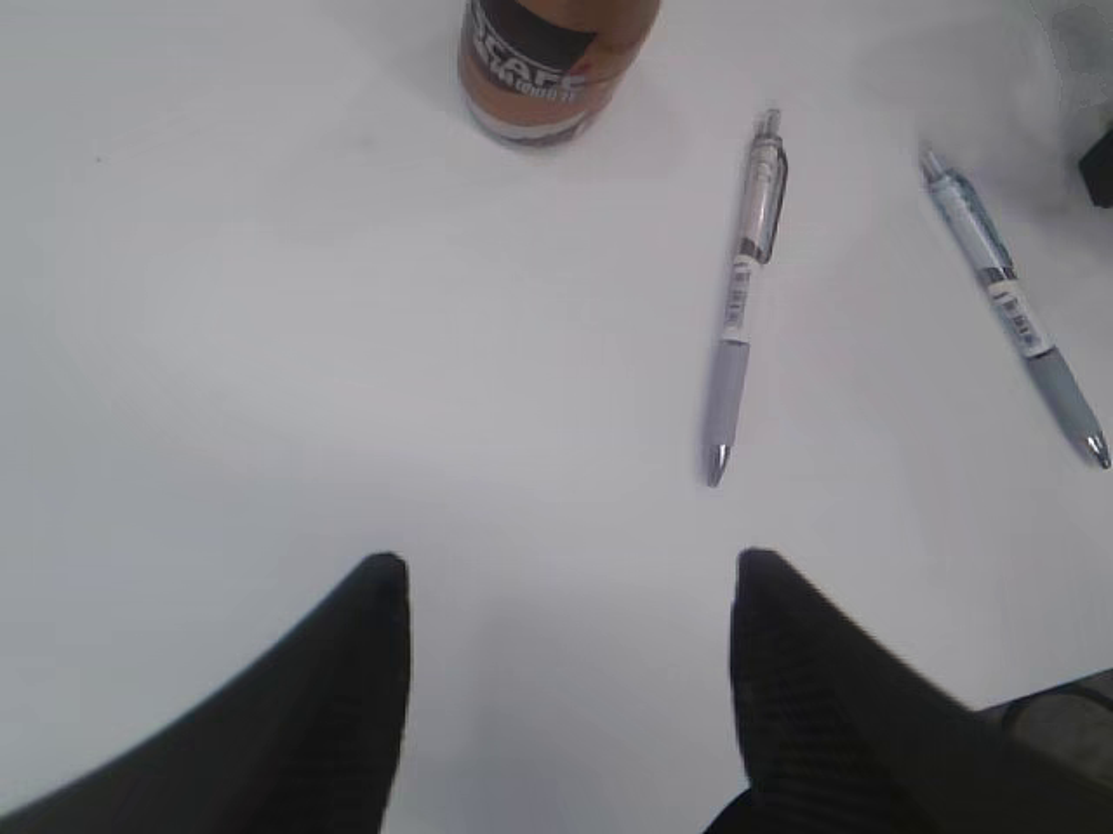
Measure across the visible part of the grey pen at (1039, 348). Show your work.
True size ≈ 14.4 cm
Endpoints: (928, 148), (1106, 469)
Size in the image = √((1106 - 928)² + (469 - 148)²) = 367 px
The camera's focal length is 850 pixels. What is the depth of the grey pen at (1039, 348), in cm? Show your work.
Distance from the camera = focal length × true size / size in the image = 850 × 14.4 / 367 = 33.4 cm
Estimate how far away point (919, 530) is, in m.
0.324
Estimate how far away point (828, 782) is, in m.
0.084
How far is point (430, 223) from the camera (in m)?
0.295
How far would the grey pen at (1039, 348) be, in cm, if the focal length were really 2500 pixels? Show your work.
Distance from the camera = focal length × true size / size in the image = 2500 × 14.4 / 367 = 98.1 cm
